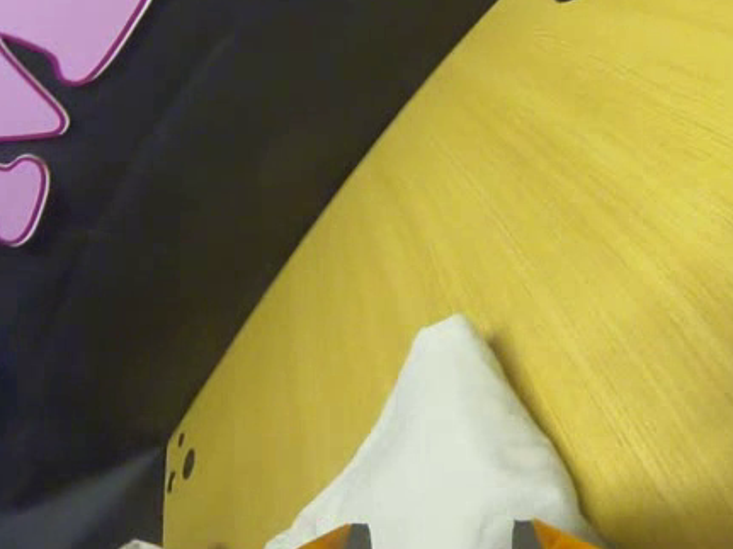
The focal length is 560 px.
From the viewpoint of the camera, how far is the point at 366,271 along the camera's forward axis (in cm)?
51.6

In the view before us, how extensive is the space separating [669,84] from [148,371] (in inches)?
29.59

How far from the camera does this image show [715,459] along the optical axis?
6.78 inches

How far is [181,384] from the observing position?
795 mm

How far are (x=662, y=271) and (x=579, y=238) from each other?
0.07m

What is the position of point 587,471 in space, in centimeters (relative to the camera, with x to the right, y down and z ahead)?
(10.1, 10.4, 22.3)

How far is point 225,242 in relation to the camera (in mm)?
670

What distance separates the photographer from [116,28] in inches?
17.57

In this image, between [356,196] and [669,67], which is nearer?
[669,67]

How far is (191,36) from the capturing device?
1.590 ft

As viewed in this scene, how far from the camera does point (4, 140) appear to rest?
1.531ft

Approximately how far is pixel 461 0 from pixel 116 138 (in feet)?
1.39

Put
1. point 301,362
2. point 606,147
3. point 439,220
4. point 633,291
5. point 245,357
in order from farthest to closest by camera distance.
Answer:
point 245,357 > point 301,362 > point 439,220 > point 606,147 > point 633,291

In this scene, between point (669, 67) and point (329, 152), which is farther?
point (329, 152)

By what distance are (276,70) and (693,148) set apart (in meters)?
0.44

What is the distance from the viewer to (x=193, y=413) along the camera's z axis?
33.18 inches

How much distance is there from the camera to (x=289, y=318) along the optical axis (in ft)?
2.07

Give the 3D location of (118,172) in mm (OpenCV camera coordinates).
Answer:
(-275, -128, 550)

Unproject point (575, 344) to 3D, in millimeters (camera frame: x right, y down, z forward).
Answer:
(109, 41, 267)

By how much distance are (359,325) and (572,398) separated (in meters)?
0.25

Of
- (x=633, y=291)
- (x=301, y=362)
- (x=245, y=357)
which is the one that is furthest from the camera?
(x=245, y=357)

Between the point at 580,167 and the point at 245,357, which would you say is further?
the point at 245,357

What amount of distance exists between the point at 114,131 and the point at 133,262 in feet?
0.63
